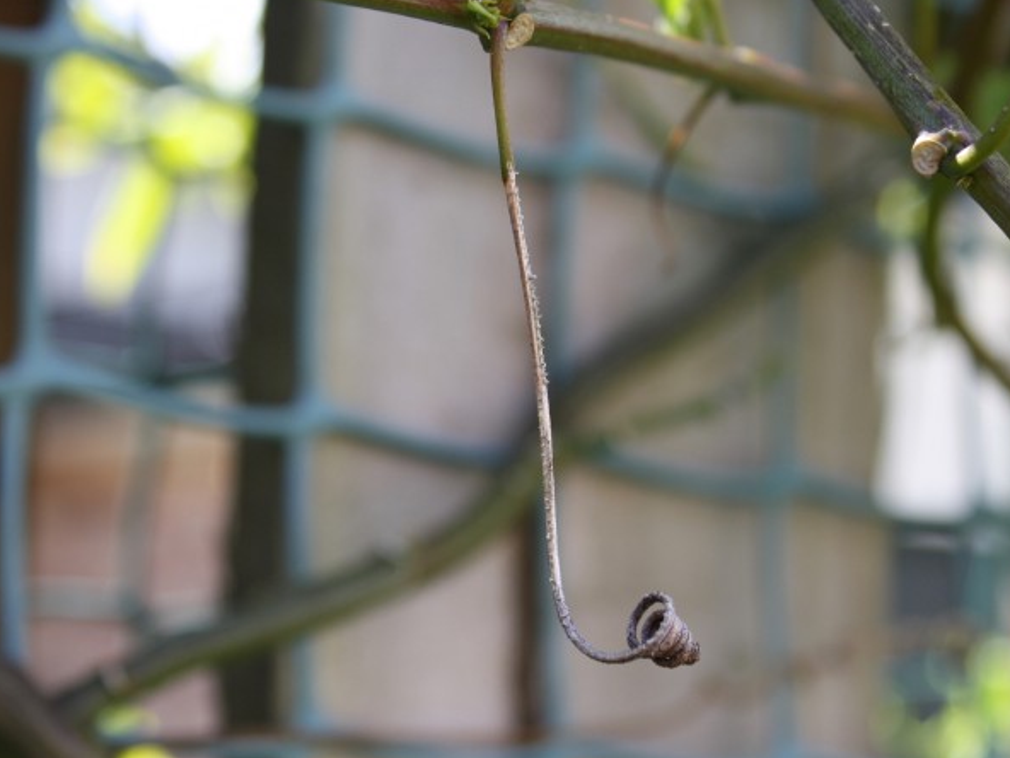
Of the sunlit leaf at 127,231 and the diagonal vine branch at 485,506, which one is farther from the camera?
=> I'd go with the sunlit leaf.
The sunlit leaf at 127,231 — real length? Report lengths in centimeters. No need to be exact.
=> I'd guess 4 cm.
